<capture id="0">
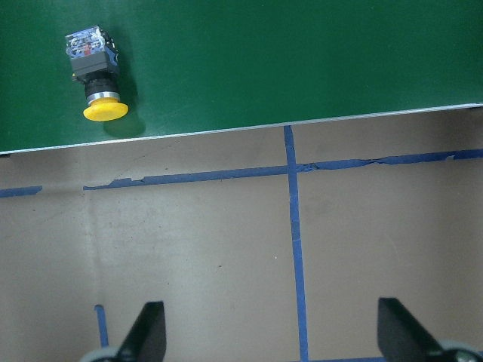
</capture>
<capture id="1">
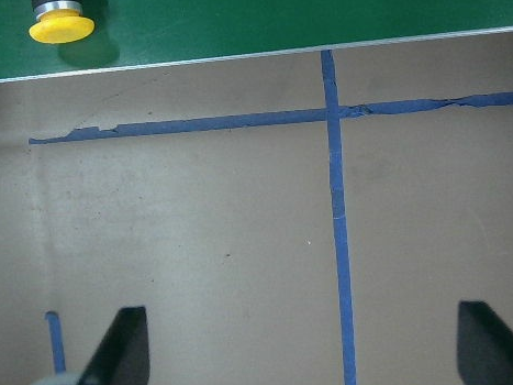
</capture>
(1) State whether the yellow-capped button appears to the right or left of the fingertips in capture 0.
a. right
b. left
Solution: b. left
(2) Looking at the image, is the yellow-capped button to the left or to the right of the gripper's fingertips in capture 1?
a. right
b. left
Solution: b. left
